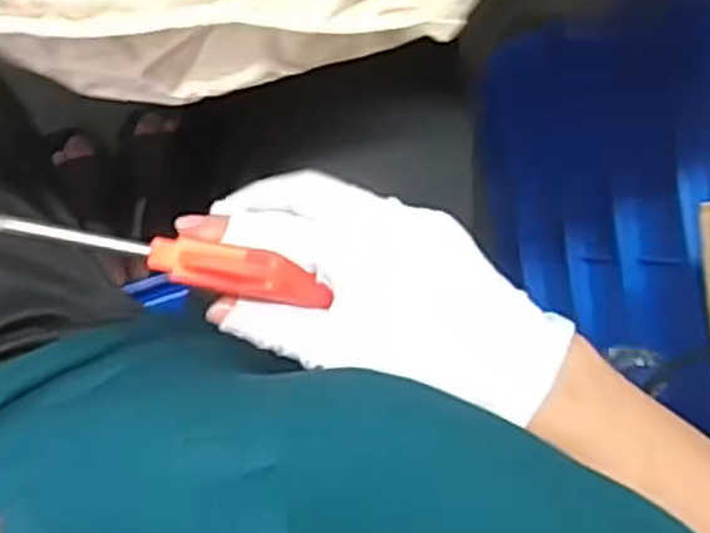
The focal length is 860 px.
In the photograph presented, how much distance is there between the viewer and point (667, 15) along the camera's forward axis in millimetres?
727

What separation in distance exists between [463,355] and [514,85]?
0.576m

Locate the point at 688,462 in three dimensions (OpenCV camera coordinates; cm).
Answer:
(12.1, 7.0, 36.1)

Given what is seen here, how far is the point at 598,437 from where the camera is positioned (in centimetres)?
34.4

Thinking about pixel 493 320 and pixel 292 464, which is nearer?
pixel 292 464

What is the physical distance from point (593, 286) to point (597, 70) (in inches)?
8.15

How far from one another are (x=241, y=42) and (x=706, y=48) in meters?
0.476

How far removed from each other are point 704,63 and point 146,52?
51.0 centimetres

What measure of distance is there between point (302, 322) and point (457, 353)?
5.9 cm

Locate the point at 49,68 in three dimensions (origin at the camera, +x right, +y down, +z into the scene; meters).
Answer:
(-0.144, -0.093, 0.381)

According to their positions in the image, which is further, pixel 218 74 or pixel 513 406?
pixel 218 74

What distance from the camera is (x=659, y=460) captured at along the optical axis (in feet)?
1.156

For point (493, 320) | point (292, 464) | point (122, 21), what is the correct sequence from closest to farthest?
point (292, 464) → point (122, 21) → point (493, 320)

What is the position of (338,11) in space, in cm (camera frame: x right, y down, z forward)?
(-0.7, -10.4, 34.0)

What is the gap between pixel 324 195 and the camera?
360mm

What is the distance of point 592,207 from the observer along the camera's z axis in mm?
843

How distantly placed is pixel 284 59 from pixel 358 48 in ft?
0.109

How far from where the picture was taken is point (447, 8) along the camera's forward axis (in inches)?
13.76

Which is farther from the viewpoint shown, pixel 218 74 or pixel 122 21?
pixel 218 74

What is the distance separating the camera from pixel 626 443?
347mm

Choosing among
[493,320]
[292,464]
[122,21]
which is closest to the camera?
[292,464]

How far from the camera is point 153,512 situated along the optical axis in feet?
0.743

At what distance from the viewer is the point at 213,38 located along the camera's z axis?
1.155 ft
